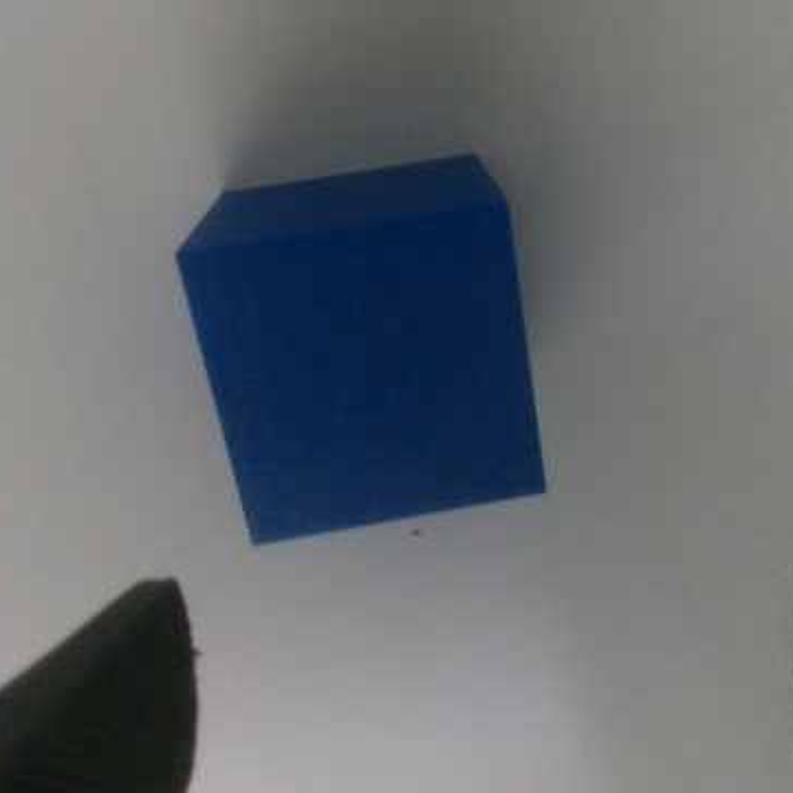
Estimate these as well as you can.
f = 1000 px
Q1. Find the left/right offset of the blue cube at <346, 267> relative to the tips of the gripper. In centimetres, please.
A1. 2.2 left

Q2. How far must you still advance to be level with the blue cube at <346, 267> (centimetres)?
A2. 4.3

